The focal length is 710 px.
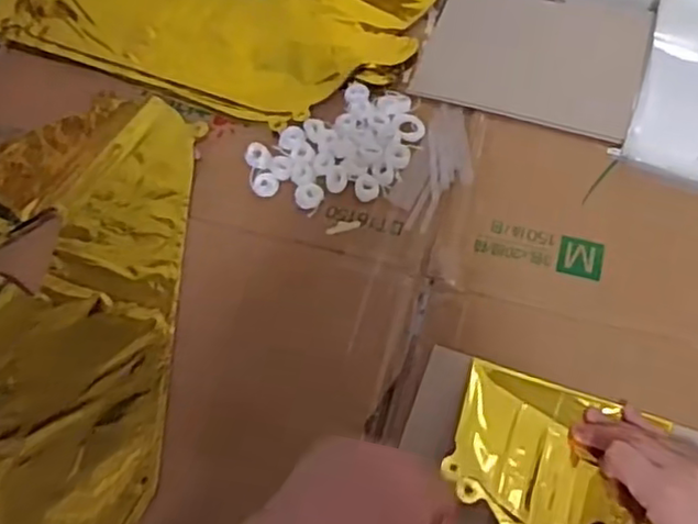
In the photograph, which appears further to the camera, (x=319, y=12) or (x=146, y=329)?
(x=319, y=12)

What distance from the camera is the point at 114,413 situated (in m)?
0.513

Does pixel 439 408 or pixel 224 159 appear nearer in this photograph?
pixel 439 408

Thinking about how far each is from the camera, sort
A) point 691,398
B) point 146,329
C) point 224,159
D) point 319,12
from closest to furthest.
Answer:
point 691,398 < point 146,329 < point 224,159 < point 319,12

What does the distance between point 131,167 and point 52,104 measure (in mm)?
120

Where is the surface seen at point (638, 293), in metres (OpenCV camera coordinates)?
(0.215, 0.022, 0.514)

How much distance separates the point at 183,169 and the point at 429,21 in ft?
0.898

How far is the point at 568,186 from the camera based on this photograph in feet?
1.853

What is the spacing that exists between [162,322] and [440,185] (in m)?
0.241

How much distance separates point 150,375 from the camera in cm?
52.5

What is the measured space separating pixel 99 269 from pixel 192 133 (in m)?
0.140

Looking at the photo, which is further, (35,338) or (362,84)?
(362,84)

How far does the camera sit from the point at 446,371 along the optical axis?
1.656 ft

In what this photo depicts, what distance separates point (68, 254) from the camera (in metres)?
0.578

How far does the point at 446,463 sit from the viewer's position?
45.8cm

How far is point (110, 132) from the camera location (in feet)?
2.056

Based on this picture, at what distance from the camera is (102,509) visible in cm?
48.5

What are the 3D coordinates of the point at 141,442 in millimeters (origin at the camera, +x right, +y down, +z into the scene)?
(-139, 119, 503)

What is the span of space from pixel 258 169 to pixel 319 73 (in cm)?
11.2

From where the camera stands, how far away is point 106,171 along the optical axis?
60.9 centimetres

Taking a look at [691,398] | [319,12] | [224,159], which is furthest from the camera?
[319,12]

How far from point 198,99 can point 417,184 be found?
221 mm

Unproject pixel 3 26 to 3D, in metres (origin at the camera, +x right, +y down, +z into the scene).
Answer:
(-0.340, -0.237, 0.708)
